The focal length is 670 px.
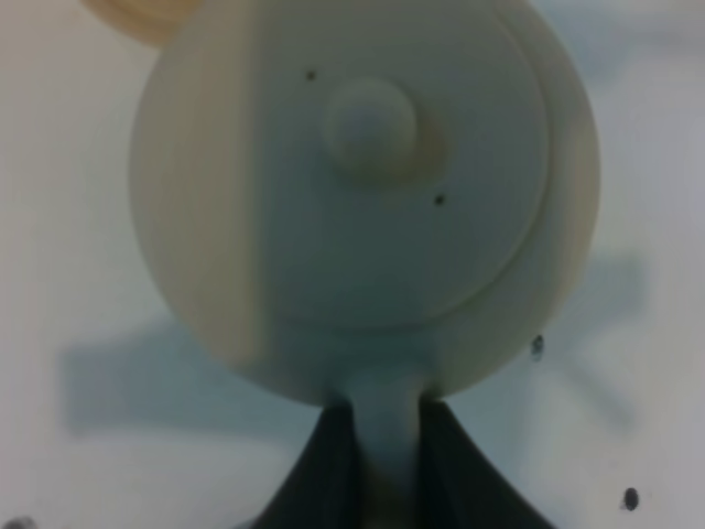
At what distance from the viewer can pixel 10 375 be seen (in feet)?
0.57

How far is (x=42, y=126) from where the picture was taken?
0.580 feet

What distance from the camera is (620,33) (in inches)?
9.62

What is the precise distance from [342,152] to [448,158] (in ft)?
0.09

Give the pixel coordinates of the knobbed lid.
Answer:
(371, 122)

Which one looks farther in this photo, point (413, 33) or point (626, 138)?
point (626, 138)

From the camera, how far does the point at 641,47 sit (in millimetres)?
248

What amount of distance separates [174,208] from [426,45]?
73mm

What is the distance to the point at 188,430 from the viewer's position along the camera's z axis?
0.19 m

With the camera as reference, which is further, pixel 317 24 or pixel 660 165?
pixel 660 165

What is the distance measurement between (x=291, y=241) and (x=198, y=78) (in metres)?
0.05

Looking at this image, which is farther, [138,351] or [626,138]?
[626,138]

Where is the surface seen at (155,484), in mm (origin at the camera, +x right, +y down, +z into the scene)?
(-55, 61, 189)

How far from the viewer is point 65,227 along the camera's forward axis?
179 millimetres

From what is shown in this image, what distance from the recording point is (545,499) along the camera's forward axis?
0.776 ft

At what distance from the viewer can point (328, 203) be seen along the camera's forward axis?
16.2 centimetres

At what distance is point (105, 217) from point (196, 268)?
0.04 m

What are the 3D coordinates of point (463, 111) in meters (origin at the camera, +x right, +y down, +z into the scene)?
(0.027, -0.038, 0.165)
